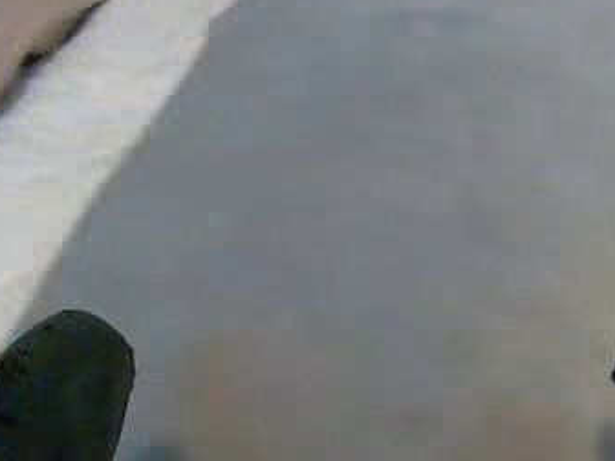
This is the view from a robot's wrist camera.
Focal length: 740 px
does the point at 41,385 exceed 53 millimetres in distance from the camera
Yes.
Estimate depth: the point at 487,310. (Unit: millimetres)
139 millimetres.
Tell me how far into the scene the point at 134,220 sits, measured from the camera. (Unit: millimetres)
182 millimetres.
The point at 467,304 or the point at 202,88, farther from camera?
The point at 202,88.
